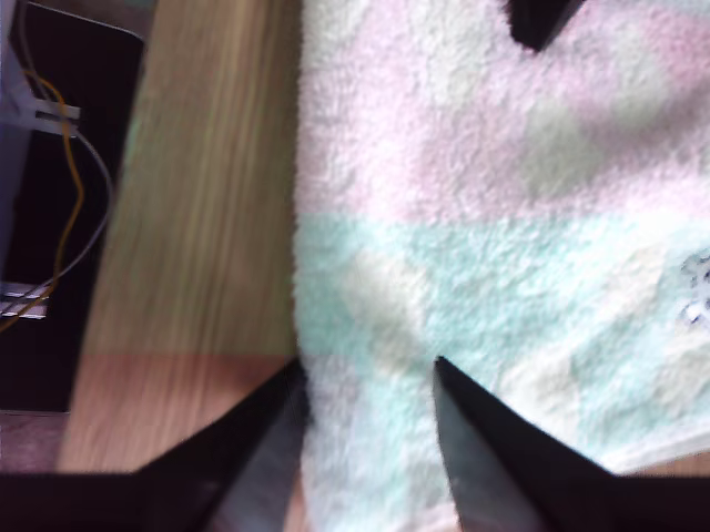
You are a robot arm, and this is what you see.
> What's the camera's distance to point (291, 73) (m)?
0.134
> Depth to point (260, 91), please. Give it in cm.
13.1
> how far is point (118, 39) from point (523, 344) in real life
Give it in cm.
80.2
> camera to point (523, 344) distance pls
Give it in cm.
14.1
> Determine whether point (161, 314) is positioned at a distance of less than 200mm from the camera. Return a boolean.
True
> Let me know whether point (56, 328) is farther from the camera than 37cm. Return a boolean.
True
